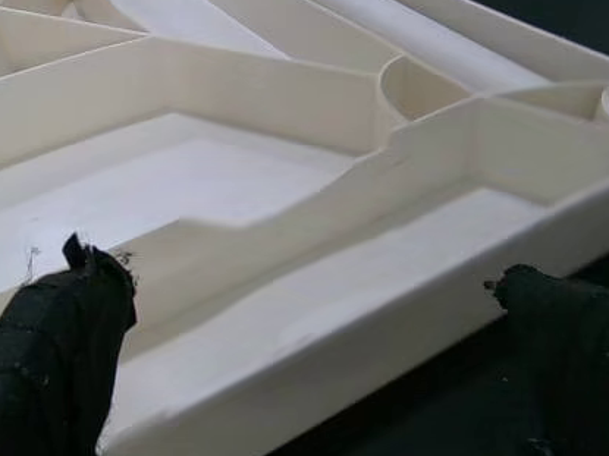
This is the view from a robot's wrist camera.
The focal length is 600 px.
**Question:** Please report the distance between the lens and point column 191, row 403.
**Answer:** 114 mm from the camera.

**Question:** What's the camera's distance to point column 9, row 314?
**Answer:** Close to 74 mm.

**Question:** How do point column 298, row 247 and point column 104, row 49 compare, which is closer to the camera?
**Answer:** Point column 298, row 247, I think.

**Question:** Depth order question: does point column 85, row 415 come after point column 608, row 148 going away from the camera? Return a boolean.
**Answer:** False

**Question:** Estimate the camera's range to point column 113, row 352.
**Answer:** It's 93 mm away.

**Question:** Kindly provide the distance between point column 104, row 49 and point column 85, row 415.
**Answer:** Looks like 182 mm.

